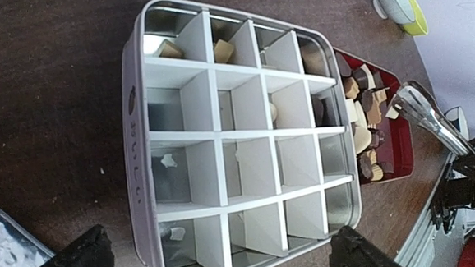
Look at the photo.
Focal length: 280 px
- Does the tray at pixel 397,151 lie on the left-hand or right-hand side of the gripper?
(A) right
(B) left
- A
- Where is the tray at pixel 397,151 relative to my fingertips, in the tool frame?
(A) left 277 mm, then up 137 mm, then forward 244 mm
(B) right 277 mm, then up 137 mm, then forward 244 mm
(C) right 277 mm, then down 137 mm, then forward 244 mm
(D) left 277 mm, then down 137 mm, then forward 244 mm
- C
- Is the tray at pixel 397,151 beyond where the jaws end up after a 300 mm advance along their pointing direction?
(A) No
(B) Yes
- A
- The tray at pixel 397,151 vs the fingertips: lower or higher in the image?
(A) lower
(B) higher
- B
